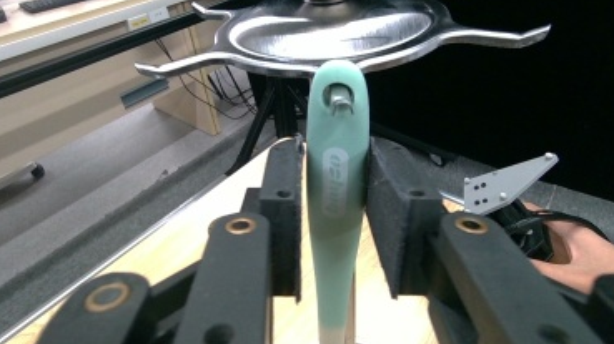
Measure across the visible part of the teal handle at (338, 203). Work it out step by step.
Physical size ≈ 1.8 cm
Endpoints: (308, 203), (363, 203)
Apparent size = 363 − 308 = 55 px
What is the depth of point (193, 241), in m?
0.56
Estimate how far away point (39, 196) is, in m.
1.67
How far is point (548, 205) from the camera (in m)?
1.37
